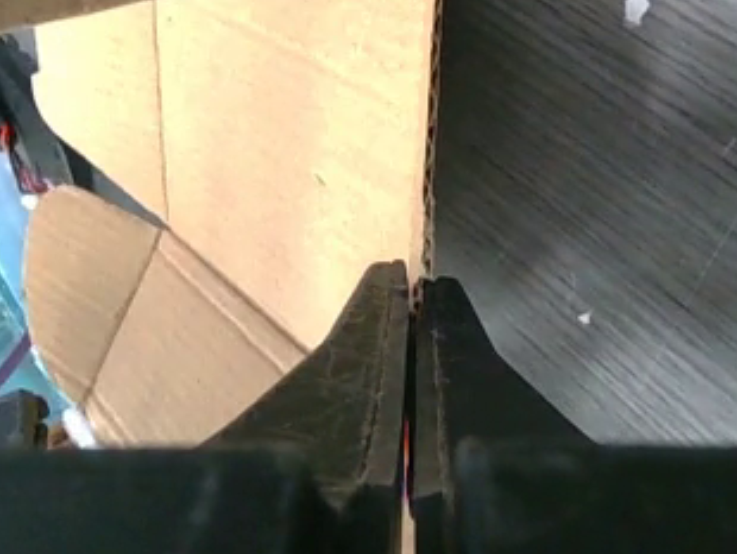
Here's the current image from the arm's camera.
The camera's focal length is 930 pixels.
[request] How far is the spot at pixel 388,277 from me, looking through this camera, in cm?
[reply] 13.6cm from the camera.
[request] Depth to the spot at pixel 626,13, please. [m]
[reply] The spot at pixel 626,13 sits about 0.118m away.
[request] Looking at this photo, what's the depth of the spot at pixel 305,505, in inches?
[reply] Its depth is about 1.7in.
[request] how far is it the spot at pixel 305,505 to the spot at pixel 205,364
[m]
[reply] I'd say 0.191m.
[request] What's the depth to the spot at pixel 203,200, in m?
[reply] Close to 0.229m.
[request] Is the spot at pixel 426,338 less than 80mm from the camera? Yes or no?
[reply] no
